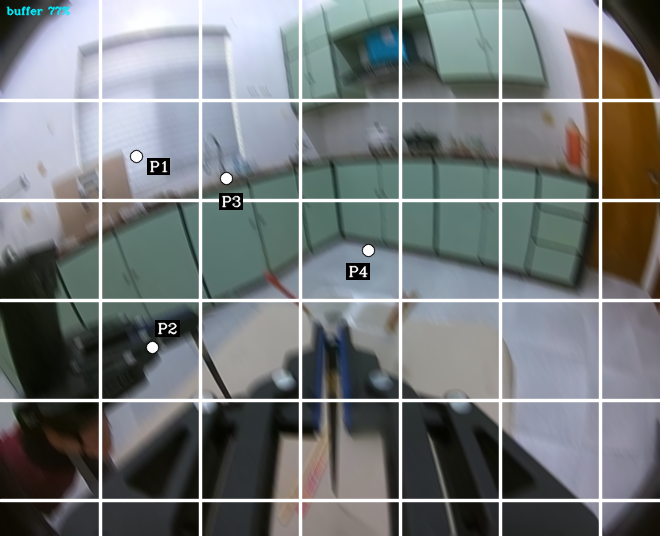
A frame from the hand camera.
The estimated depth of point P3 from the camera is 1.8m.
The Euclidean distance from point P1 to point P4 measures 2.0m.
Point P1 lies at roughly 1.3m from the camera.
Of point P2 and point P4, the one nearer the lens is point P2.
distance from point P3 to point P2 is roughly 2.0m
